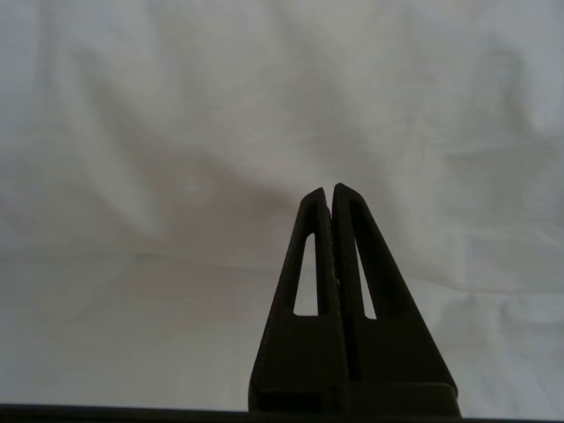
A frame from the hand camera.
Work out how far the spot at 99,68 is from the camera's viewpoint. Approximately 5.5 inches
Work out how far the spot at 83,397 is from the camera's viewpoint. Approximately 7.1 inches
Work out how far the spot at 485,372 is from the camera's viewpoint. Approximately 8.5 inches
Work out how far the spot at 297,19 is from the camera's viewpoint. Approximately 5.4 inches
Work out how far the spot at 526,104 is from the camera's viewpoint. Approximately 5.7 inches
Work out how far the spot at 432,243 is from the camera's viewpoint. Approximately 7.3 inches
